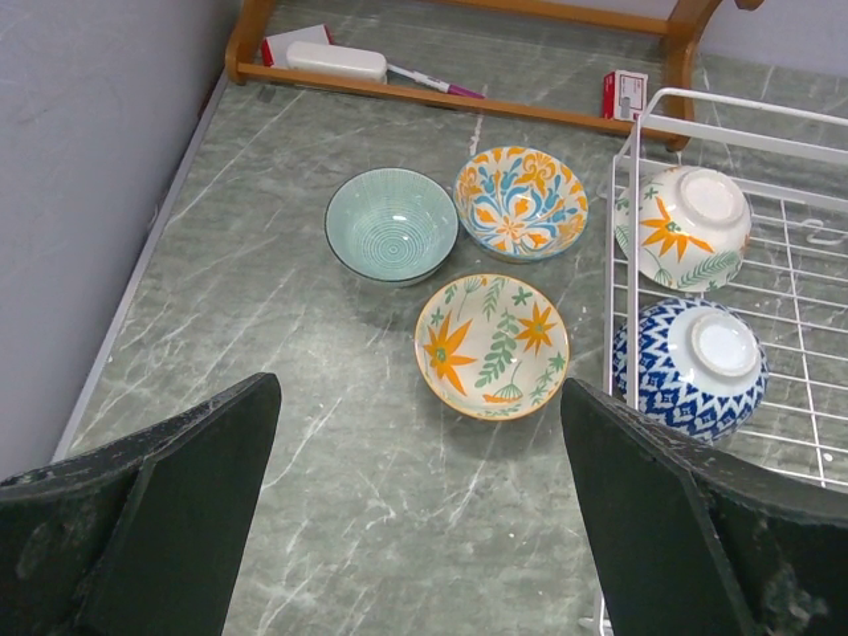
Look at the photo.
- The white bowl at column 693, row 208 or the floral bowl at column 490, row 338: which is closer to the fingertips of the gripper?
- the floral bowl
- which way should the gripper go, right or left, to give the teal bowl at column 390, row 221 more room?
- right
- To get the blue-and-white bowl at column 702, row 358 to the horizontal middle of the wrist-camera image, which way does it need to be moved sideways?
- left
- Direction in the image for moving the teal bowl at column 390, row 221 to the floral bowl at column 490, row 338? Answer up or down.
- down
- Which vertical direction in the image is the teal bowl at column 390, row 221 from the blue-and-white bowl at column 702, row 358? Answer up or down.
- up
